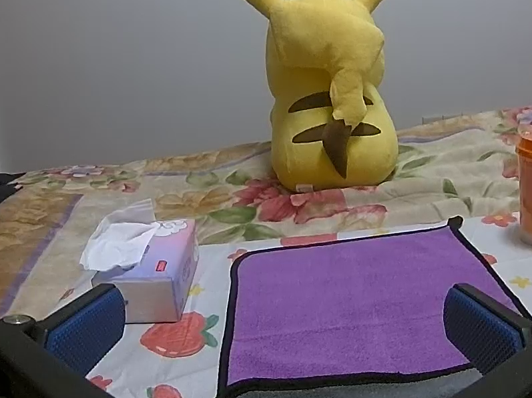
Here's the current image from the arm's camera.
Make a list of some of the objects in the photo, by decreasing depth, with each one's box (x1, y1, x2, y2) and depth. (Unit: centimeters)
purple cloth mat: [224, 226, 516, 386], 48.8 cm
tissue box: [92, 220, 198, 323], 48.1 cm

